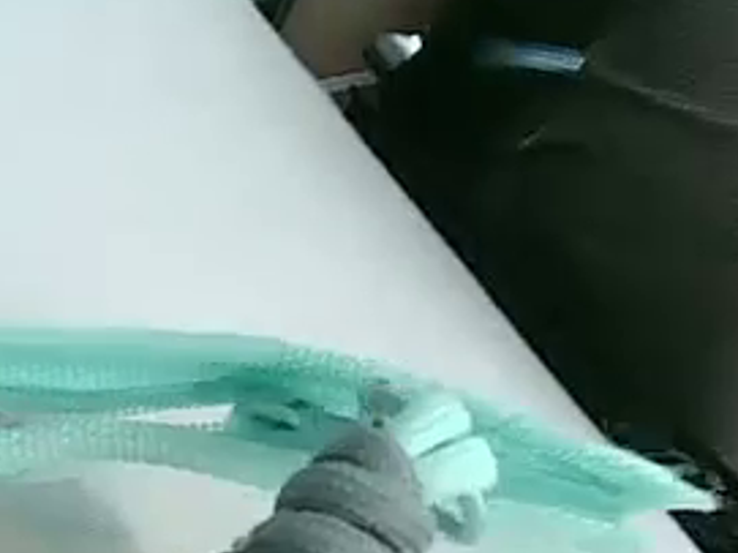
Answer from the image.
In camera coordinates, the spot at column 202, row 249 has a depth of 48.3 cm.
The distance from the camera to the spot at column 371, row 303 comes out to 52.4 cm.
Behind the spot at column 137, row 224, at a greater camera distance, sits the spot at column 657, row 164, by 17.3 cm.
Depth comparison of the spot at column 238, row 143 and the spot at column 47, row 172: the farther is the spot at column 238, row 143.
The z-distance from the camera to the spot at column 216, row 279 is 47.8 cm.
